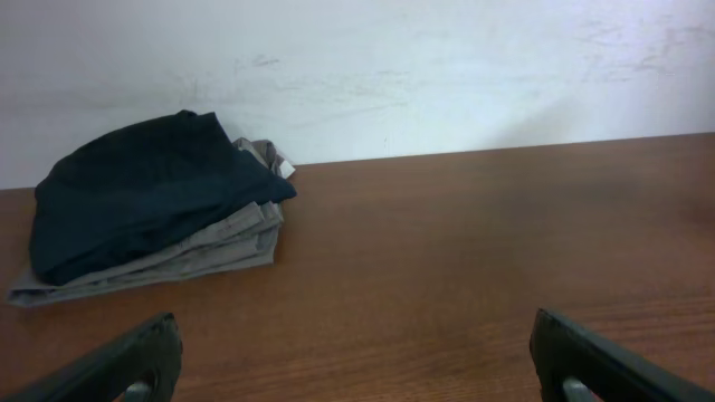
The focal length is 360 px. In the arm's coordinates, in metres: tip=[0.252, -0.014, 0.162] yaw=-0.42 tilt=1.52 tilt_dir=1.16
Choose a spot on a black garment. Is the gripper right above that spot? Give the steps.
Black garment: pixel (160, 178)
Going straight down, the gripper lands: below the picture
Gap right in the picture ≈ -0.256 m
Gap up in the picture ≈ 0.346 m
Picture right, in the arm's axes = (cos(yaw), sin(yaw)) = (cos(-0.42), sin(-0.42)) = (0.913, -0.408)
Picture up, in the arm's axes = (-sin(yaw), cos(yaw)) = (0.408, 0.913)
Move = gap right × picture right + gap up × picture up = -0.256 × (0.913, -0.408) + 0.346 × (0.408, 0.913) = (-0.093, 0.420) m
New position = tip + move = (0.252, -0.014) + (-0.093, 0.420) = (0.159, 0.406) m
Distance to move = √((-0.093)² + 0.420²) = 0.430 m
Lined up (within 0.02 m)? 0.430 ≥ 0.02, so no
